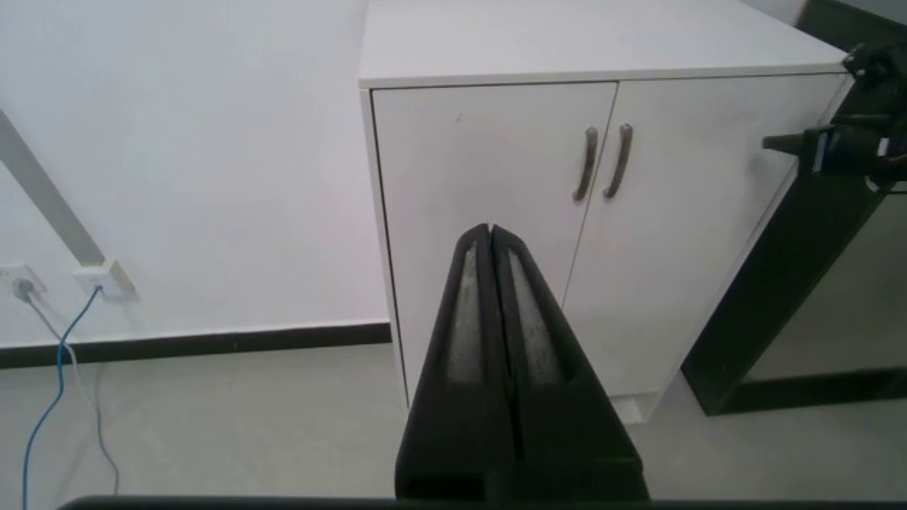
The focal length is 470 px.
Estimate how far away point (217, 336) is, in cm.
105.0
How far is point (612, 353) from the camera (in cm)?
79.4
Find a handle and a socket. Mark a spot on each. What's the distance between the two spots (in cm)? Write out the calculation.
Handle: pixel (581, 191), depth ≈ 52.9 cm
Socket: pixel (105, 276), depth ≈ 88.0 cm
Offset across the image ≈ 80.9 cm
Depth offset = 88.0 - 52.9 = 35.1 cm
Distance = √(offset across the image² + depth offset²) = √(80.9² + 35.1²) = 88.2 cm
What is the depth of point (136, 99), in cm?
68.6
